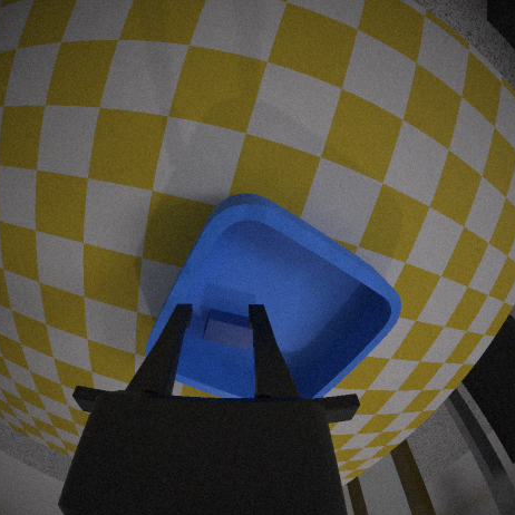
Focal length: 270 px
What distance is the spot at (142,118) from the camera at? In inches, please. Tell me briefly. Somewhere near 5.2 inches.
Quick one: is the tray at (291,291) leftward of the tool tip? No.
Sideways distance, fingertips to the block? In inches, please. Tell me briefly. Looks like 0.1 inches to the right.
Must the end effector translate rightward to align with the spot at (22,365)? No.
how far do my fingers have to go to hit the spot at (499,129), each way
In inches, please. Use a full sentence. Move 8.8 inches to the right, 4.9 inches up and 2.0 inches forward.
Work out how far left or right the spot at (142,118) is from the claw. In inches, please. Tell me briefly. I'd say 1.8 inches to the left.
How far in front of the end effector tip, along its axis, is the tray? In inches, please. Tell me briefly. 1.5 inches along the approach axis.
